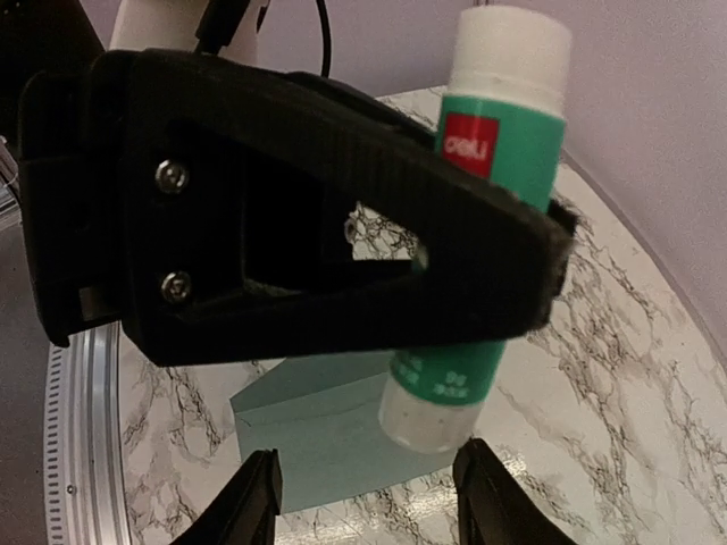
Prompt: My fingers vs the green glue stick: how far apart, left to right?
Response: Right 1.8 cm

